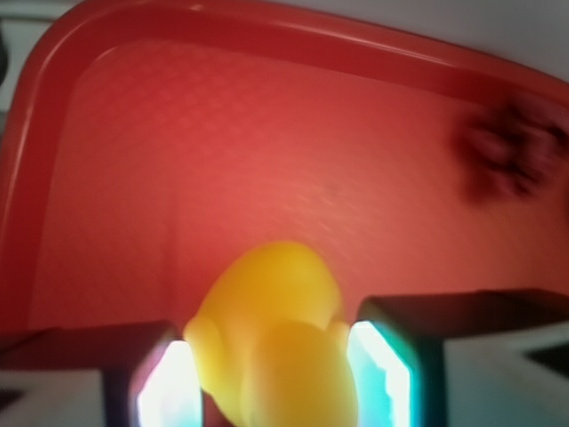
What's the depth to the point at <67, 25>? About 132 mm
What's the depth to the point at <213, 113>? About 147 mm
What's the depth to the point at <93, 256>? About 140 mm
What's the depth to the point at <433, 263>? About 163 mm
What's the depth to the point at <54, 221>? About 138 mm
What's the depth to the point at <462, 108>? About 165 mm
